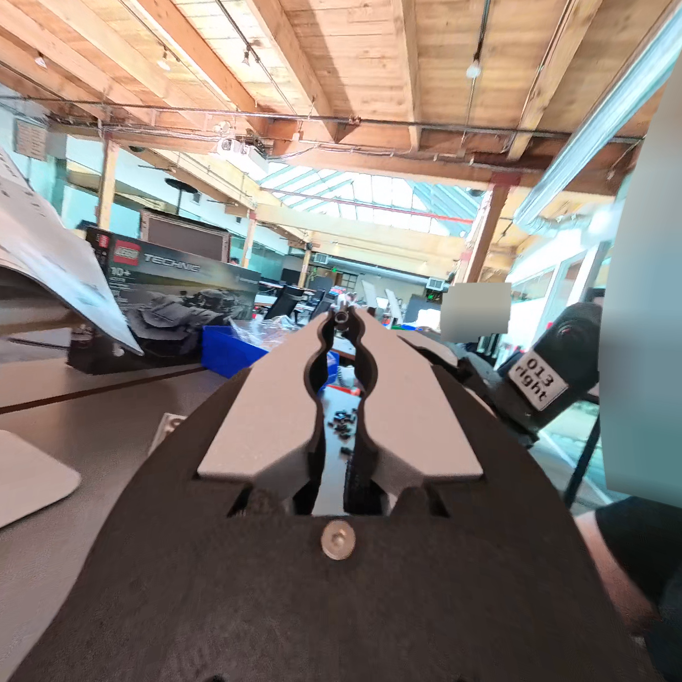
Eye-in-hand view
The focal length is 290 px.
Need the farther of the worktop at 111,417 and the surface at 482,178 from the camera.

I think the surface at 482,178.

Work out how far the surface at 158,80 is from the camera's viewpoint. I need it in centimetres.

The surface at 158,80 sits about 410.8 cm away.

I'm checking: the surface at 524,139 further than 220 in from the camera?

no

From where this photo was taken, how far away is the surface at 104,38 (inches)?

It's about 136.1 in away.

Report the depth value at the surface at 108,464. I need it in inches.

Somewhere near 13.0 in.

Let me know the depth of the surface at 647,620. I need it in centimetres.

27.8 cm.

